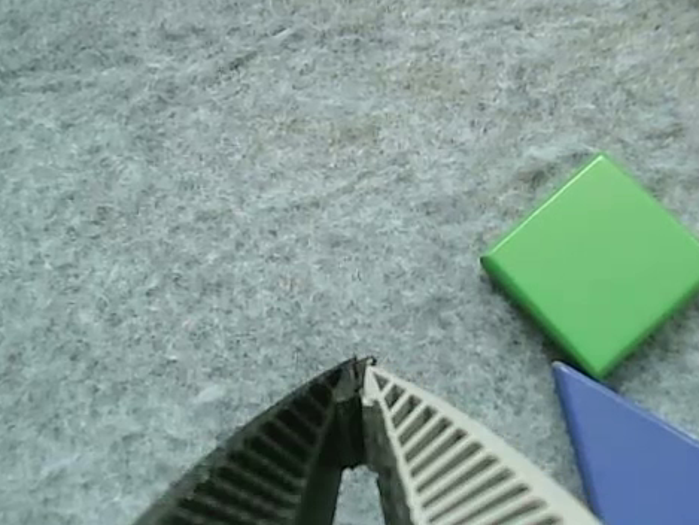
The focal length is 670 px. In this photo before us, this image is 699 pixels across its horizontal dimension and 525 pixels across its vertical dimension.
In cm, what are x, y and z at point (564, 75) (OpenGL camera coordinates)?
(5.1, 4.4, -15.7)

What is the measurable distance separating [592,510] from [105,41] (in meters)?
0.17

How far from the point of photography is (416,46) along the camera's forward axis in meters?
0.17

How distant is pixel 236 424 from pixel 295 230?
0.154ft

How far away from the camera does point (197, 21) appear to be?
186 millimetres

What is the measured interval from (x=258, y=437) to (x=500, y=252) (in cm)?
6.4

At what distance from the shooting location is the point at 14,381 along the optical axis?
17.1 centimetres

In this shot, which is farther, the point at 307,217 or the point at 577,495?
the point at 307,217

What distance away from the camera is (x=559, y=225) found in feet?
0.45

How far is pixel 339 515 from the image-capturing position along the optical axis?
0.472ft

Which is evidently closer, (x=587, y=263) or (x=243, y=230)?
(x=587, y=263)

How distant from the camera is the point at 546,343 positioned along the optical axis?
142 millimetres

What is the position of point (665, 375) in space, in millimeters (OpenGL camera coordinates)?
(65, -23, -135)

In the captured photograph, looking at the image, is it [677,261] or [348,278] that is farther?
[348,278]

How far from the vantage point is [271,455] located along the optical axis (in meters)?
0.10

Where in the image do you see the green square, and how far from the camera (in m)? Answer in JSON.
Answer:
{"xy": [604, 263], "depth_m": 0.134}

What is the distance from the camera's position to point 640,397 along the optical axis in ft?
0.44

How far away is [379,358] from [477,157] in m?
0.05
